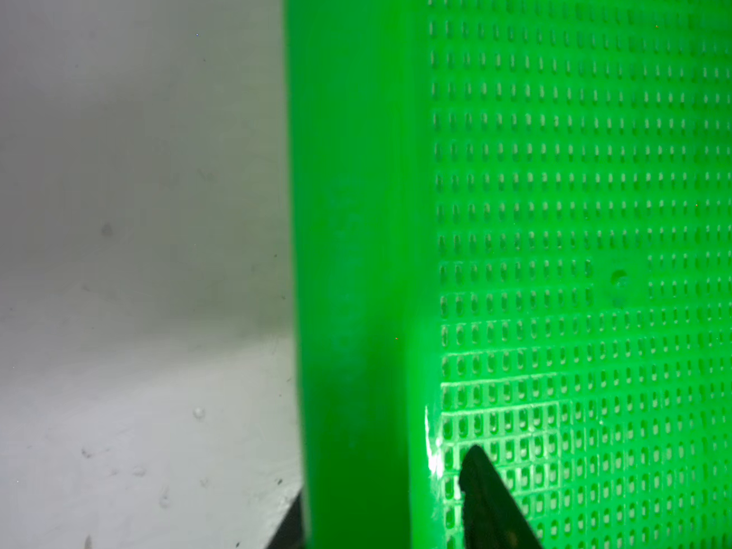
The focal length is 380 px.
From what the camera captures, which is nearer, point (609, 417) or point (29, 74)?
point (29, 74)

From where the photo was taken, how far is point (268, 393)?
15.3cm

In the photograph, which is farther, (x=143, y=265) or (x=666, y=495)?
(x=666, y=495)

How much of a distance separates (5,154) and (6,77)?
0.080 ft

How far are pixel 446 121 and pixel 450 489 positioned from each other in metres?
0.14

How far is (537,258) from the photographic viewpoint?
153 millimetres

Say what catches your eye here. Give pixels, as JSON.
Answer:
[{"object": "green basket", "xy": [354, 213]}]

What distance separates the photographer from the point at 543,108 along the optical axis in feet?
0.49

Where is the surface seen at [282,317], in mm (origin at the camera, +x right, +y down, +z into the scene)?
(-31, 15, 152)

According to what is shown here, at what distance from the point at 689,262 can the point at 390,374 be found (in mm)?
179

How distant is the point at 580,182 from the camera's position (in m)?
0.15

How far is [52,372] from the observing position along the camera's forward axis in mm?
145

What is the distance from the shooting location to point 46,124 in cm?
13.9

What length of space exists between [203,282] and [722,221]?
0.23 m

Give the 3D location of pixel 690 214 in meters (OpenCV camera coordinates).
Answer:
(0.152, -0.026, 0.161)

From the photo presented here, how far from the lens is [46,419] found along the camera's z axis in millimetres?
146

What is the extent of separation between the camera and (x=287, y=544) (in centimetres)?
7.0
